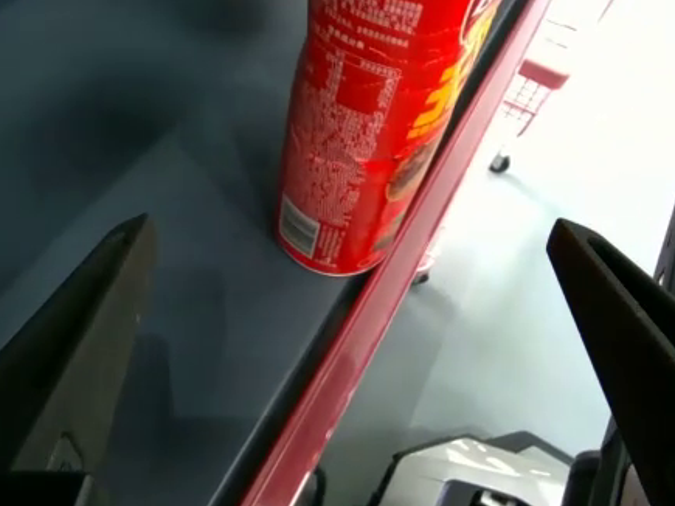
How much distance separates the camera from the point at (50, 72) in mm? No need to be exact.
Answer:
309 mm
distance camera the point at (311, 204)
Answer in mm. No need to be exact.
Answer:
218 mm
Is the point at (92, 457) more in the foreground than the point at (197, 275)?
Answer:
yes
